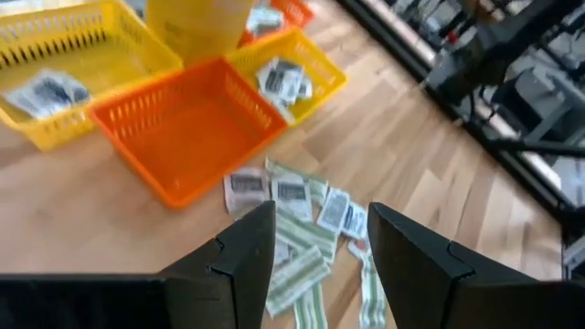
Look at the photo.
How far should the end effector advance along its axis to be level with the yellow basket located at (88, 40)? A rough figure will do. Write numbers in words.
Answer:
twenty-four centimetres
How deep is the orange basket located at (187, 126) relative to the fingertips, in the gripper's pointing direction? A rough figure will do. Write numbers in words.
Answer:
twenty-three centimetres
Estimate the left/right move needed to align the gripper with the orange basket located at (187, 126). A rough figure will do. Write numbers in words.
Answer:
thirteen centimetres to the left
